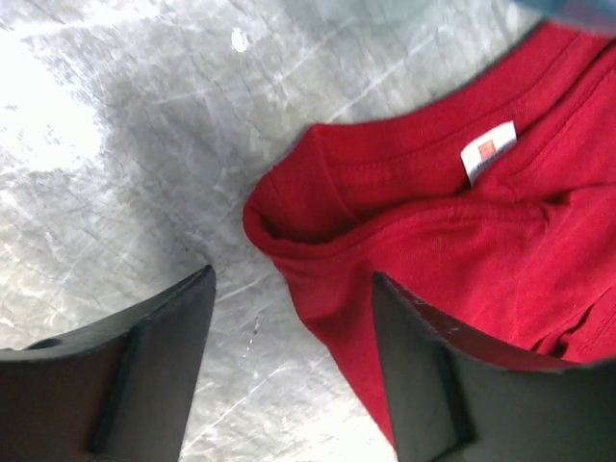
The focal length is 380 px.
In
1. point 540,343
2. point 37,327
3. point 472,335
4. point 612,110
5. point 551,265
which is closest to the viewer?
point 472,335

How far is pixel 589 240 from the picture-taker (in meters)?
0.189

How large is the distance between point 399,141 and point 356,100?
2.4 centimetres

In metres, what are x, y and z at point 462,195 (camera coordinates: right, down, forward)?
(0.065, -0.016, 0.157)

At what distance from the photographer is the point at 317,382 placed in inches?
7.83

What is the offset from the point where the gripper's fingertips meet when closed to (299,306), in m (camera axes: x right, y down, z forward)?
(0.003, 0.013, 0.011)

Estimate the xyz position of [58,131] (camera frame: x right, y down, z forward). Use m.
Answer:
(-0.077, -0.032, 0.115)

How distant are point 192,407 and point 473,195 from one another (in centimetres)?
16.3

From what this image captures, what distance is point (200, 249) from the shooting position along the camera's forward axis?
14.7 cm

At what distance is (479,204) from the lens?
0.507 feet

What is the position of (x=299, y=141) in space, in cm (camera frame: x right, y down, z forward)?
(-0.2, -3.3, 13.6)

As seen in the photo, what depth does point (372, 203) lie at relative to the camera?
153mm

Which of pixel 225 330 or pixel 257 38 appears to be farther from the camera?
pixel 225 330

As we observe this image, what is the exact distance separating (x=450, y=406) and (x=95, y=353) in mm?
65

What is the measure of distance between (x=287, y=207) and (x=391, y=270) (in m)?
0.053

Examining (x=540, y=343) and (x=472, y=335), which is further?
(x=540, y=343)

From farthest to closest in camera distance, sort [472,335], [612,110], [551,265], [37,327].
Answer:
1. [551,265]
2. [612,110]
3. [37,327]
4. [472,335]

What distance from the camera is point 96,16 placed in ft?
0.347

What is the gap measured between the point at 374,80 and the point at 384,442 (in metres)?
0.220

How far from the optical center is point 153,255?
0.142 m

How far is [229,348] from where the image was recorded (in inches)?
6.78

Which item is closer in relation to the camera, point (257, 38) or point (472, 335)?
point (472, 335)

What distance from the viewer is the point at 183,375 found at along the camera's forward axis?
11.4cm

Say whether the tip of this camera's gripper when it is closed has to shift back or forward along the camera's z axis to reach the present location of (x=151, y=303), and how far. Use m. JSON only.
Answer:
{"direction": "back", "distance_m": 0.046}

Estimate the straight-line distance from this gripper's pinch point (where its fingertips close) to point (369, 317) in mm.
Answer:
40

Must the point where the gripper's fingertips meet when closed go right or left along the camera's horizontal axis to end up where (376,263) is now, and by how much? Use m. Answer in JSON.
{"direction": "right", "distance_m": 0.034}

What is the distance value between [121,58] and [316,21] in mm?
62
